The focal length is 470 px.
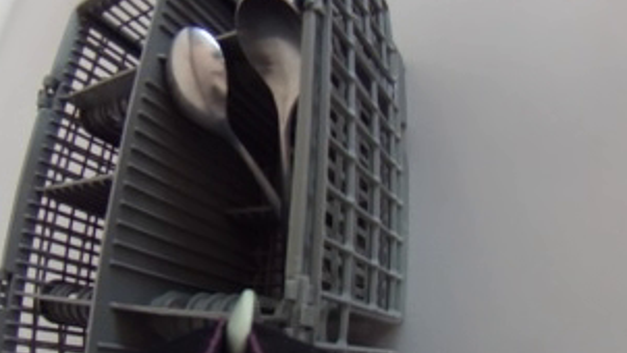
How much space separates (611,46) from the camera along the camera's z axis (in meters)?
0.209

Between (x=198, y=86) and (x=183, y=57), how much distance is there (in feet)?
0.044

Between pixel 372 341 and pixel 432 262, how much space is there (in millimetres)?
46

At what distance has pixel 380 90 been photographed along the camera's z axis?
0.195 metres

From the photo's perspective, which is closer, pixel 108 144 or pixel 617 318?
pixel 617 318

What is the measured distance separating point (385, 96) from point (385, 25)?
0.038 m

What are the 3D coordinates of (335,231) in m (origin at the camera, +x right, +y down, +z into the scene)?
(0.007, 0.016, 0.137)

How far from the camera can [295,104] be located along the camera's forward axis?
159 millimetres

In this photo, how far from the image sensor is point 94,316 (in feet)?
0.454

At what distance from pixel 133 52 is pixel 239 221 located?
0.410 feet

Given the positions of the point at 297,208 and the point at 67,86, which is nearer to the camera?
the point at 297,208

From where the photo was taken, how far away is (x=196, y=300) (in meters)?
0.153

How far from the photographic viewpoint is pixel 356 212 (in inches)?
5.92

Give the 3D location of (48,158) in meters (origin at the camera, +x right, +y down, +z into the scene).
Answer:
(-0.126, -0.010, 0.201)

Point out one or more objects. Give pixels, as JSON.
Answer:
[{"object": "cutlery handle", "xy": [243, 314]}]

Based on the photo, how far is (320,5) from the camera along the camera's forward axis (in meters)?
0.144

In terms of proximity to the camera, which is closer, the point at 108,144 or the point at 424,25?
the point at 108,144

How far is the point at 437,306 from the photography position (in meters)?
0.207
